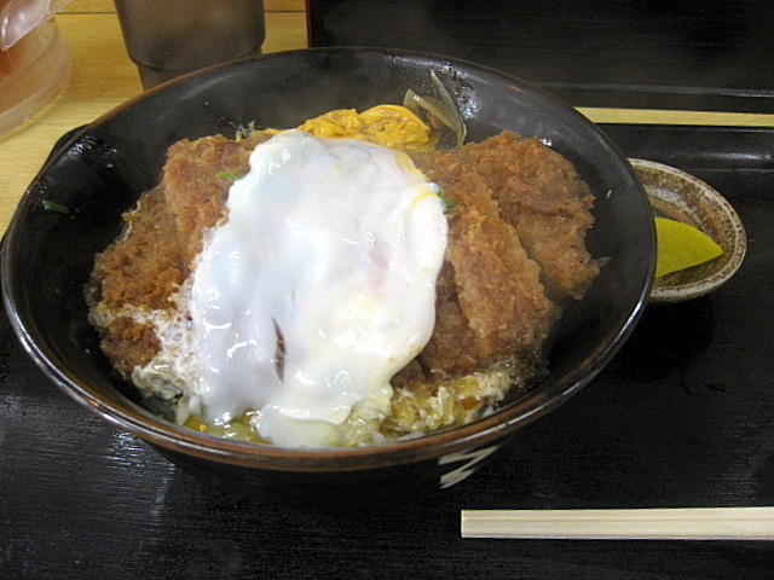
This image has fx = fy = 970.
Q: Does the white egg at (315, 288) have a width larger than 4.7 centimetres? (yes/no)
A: yes
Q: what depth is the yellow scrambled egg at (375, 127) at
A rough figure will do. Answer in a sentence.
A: It's roughly 33 centimetres from the lens.
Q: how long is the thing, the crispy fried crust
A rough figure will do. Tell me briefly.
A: close to 14 centimetres
